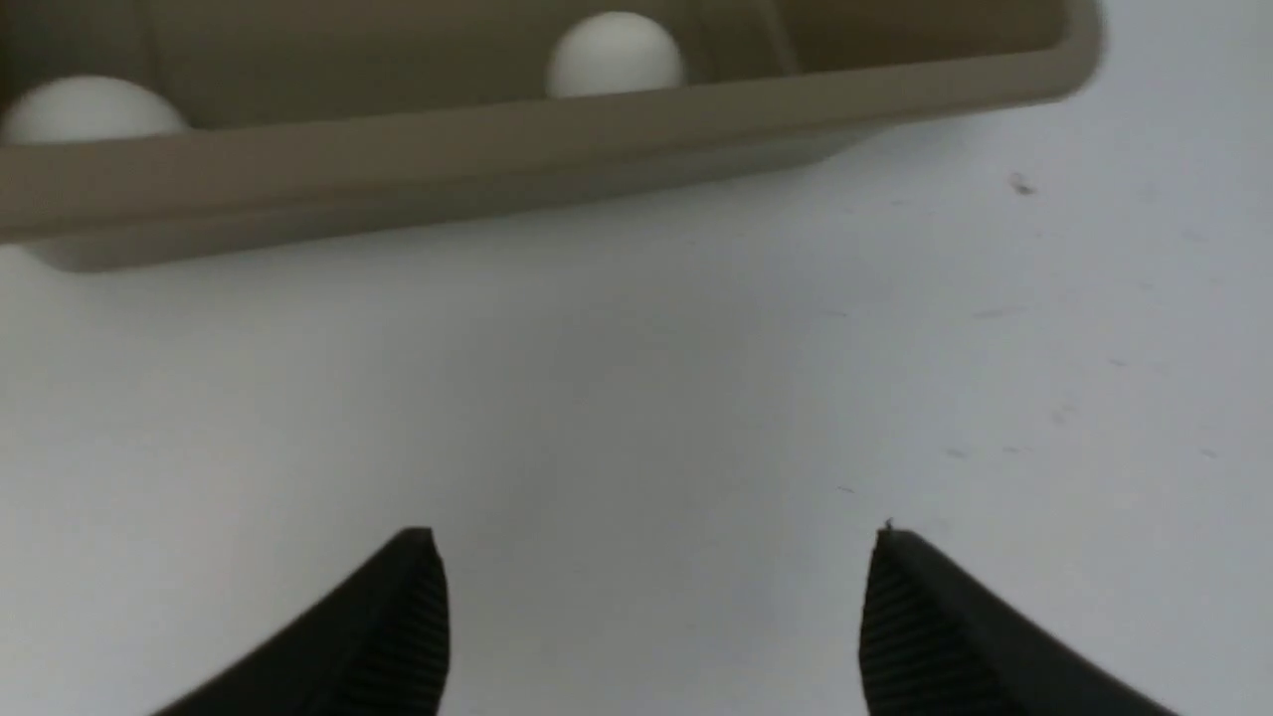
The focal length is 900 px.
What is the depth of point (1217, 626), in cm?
34.5
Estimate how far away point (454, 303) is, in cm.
23.6
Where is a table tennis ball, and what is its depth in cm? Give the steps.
Position in the image: (617, 56)
Endpoints: (551, 57), (677, 47)
Size in the image = √((677 − 551)² + (57 − 47)²) = 126 px
Physical size ≈ 3.4 cm
Distance = focal length × physical size ÷ size in the image = 900 × 3.4 ÷ 126 = 24.3 cm
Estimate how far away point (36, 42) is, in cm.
20.2
